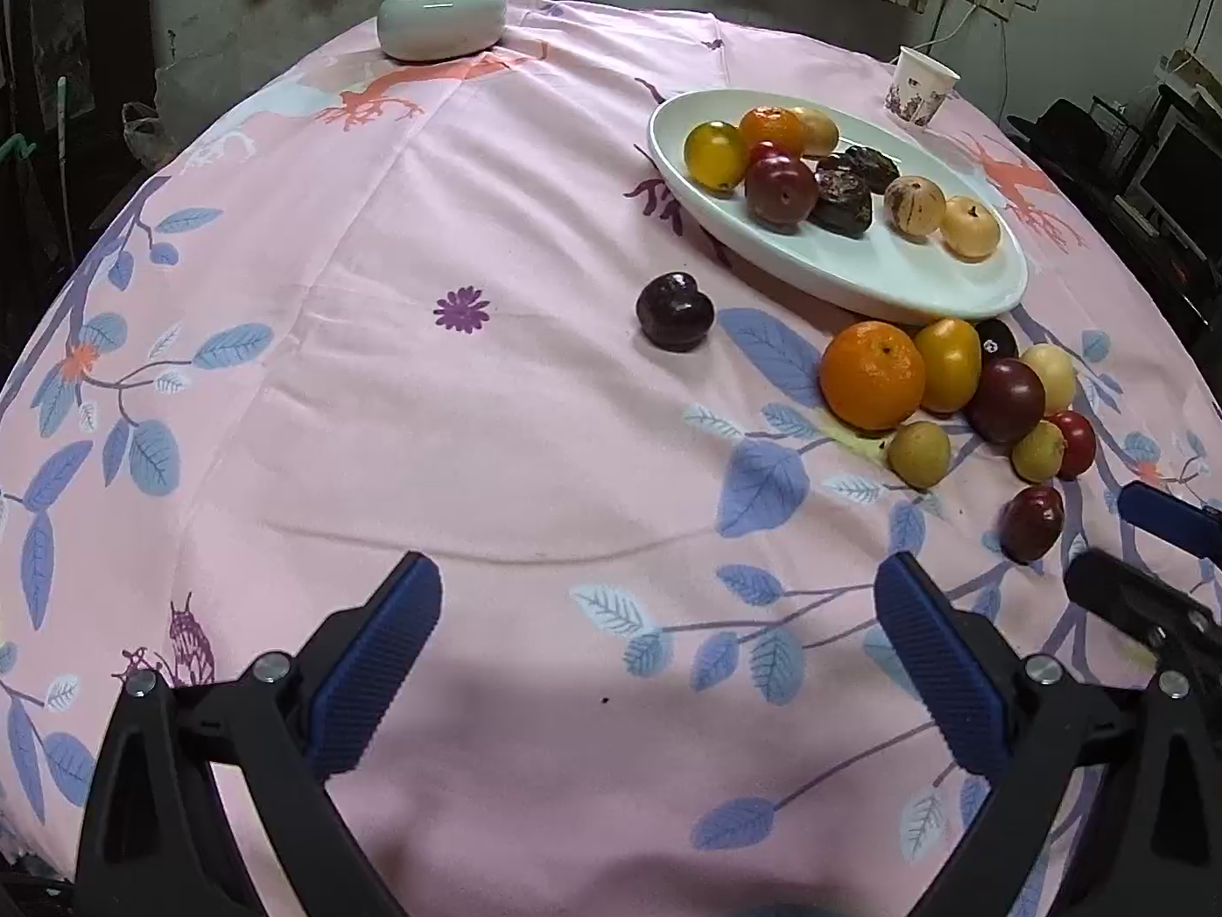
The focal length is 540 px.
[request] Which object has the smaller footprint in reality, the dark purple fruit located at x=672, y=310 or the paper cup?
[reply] The dark purple fruit
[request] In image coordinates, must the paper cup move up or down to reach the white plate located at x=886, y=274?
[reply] Down
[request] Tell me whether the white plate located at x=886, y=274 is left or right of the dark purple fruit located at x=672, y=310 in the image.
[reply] Right
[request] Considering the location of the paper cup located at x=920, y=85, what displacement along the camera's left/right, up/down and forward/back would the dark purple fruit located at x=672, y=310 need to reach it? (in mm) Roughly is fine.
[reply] Right 270 millimeters, then up 293 millimeters, then forward 227 millimeters
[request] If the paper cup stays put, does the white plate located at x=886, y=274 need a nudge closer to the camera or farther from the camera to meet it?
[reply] Farther
